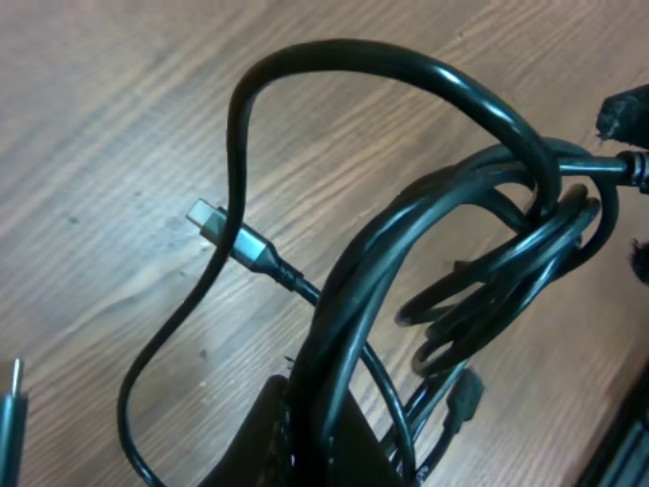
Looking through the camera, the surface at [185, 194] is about 0.309 meters away.
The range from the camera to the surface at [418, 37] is 0.406 meters.
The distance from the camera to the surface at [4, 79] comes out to 0.281 meters.
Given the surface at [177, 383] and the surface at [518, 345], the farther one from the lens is the surface at [518, 345].
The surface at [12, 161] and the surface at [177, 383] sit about 0.178 meters from each other.
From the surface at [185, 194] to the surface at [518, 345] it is 0.305 meters.
